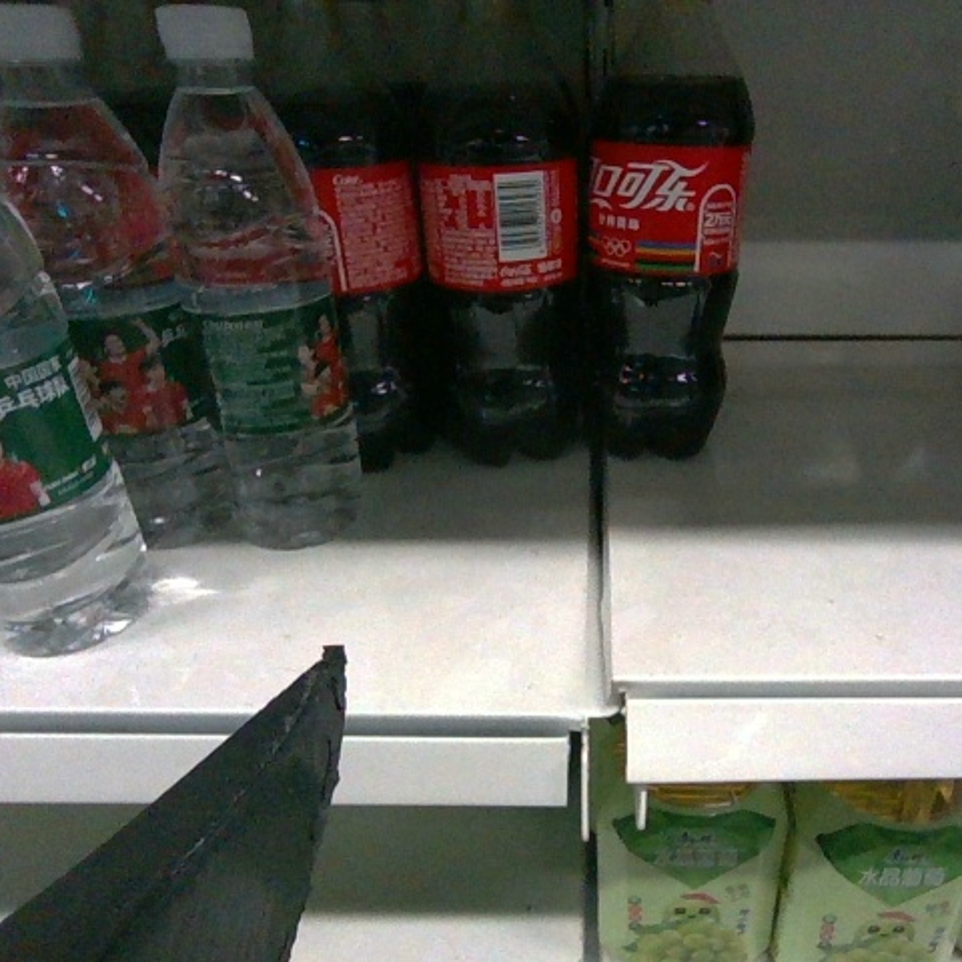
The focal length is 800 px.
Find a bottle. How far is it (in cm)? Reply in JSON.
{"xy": [674, 111], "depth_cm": 36.4}
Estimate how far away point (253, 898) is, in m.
0.078
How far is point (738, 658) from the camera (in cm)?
30.1
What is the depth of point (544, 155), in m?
0.375
